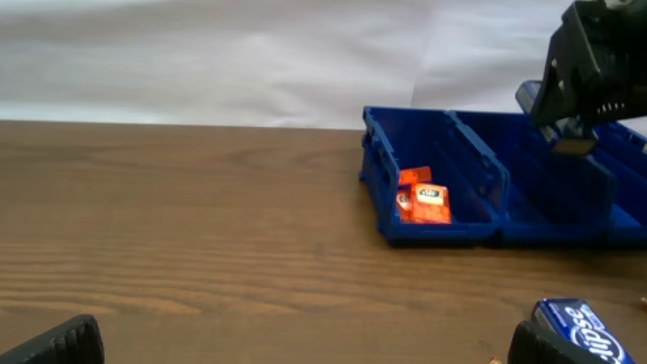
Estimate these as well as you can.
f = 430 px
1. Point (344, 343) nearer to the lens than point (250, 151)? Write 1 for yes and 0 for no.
1
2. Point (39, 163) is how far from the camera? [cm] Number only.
47.8
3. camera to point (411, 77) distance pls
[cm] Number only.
60.0
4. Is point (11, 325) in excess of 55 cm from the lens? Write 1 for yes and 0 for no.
0
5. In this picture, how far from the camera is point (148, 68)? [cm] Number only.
55.8
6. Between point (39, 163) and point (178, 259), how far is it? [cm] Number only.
25.6
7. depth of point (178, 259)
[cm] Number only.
36.2
